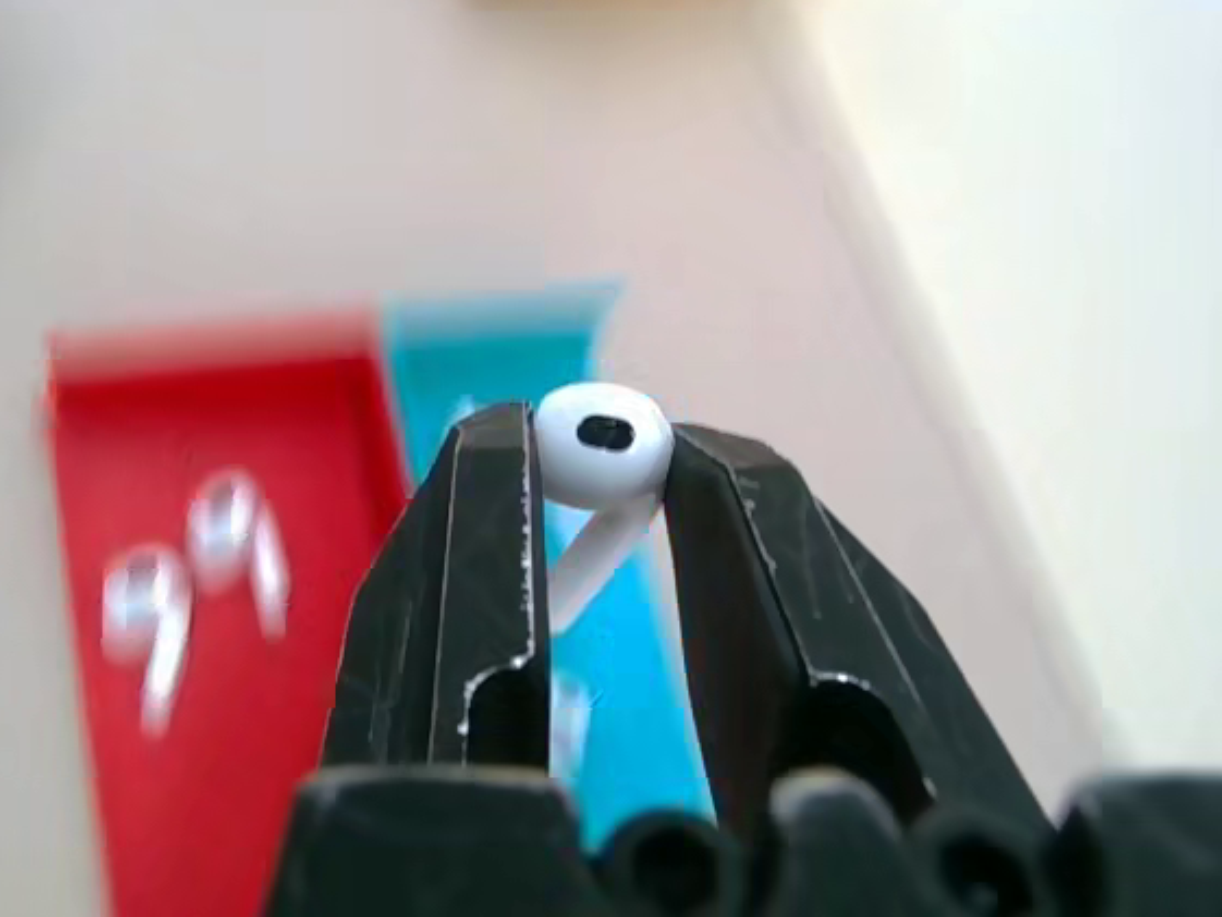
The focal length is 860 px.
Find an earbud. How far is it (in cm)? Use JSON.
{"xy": [144, 580], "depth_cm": 20.8}
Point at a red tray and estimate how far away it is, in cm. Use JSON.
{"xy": [286, 404], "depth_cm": 23.7}
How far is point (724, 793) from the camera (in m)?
0.073
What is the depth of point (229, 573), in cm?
21.5
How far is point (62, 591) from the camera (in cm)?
20.1
